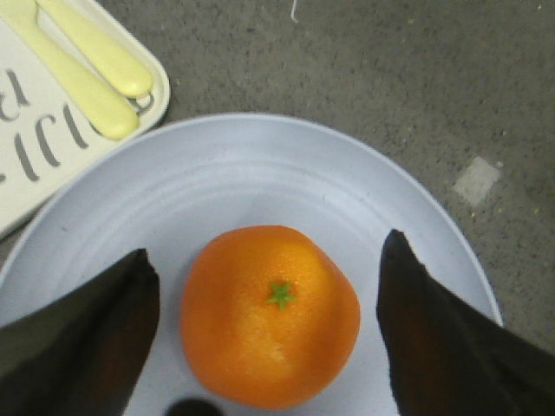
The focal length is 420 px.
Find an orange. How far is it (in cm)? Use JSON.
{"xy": [270, 317], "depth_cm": 15.5}
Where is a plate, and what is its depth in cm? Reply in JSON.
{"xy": [261, 165], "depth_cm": 23.4}
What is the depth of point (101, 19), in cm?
26.0
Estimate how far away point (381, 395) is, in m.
0.21
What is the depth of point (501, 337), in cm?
7.5
